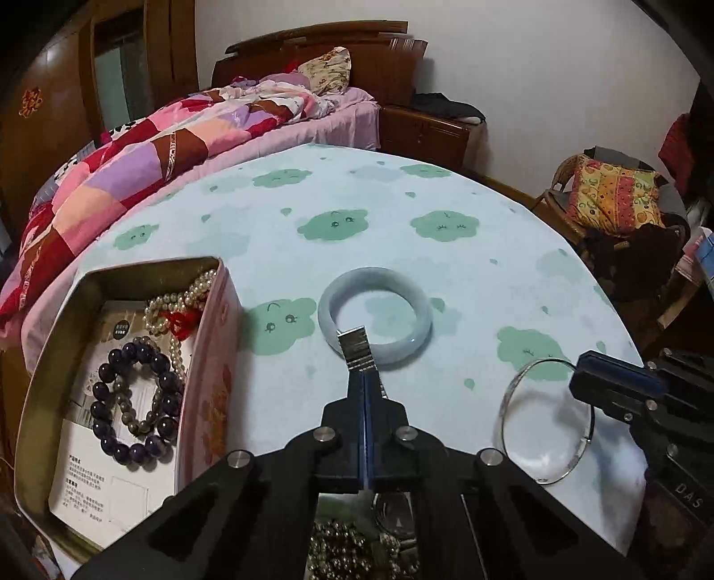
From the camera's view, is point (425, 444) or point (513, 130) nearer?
point (425, 444)

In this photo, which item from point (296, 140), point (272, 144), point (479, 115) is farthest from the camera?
point (479, 115)

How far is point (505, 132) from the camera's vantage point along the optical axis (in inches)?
49.52

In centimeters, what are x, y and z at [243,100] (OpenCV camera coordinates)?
(-55.3, -98.9, 94.3)

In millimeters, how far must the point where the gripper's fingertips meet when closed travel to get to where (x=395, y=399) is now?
31

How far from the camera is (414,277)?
207 millimetres

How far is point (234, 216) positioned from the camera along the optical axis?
249mm

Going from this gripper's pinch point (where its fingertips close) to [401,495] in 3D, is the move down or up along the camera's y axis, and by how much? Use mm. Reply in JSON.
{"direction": "down", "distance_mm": 56}

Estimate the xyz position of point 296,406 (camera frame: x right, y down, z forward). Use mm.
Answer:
(-35, 54, 142)

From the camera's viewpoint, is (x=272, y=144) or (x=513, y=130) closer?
(x=272, y=144)

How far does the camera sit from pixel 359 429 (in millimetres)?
88

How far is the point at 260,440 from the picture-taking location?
0.128 metres

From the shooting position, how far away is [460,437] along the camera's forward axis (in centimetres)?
13.2

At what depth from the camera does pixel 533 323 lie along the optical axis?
0.585 ft

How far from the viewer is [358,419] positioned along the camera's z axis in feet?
0.308

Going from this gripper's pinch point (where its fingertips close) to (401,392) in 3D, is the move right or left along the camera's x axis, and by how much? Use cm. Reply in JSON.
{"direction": "right", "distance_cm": 2.4}

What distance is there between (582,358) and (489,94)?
1782mm

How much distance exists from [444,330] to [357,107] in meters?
1.475

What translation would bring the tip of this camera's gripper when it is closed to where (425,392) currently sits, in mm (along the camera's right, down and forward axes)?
(38, 14, 20)

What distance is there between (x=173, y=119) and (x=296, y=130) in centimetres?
54.8

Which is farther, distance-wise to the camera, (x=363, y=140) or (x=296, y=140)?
(x=363, y=140)

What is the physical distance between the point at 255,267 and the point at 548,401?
0.774 ft

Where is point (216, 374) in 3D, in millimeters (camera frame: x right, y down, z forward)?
(-74, 35, 126)

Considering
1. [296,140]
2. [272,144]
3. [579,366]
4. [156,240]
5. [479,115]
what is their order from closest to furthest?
[579,366] < [156,240] < [272,144] < [296,140] < [479,115]

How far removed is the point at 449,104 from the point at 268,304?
1.663 m

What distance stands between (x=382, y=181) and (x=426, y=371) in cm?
22.8

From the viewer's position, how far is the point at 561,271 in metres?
0.212
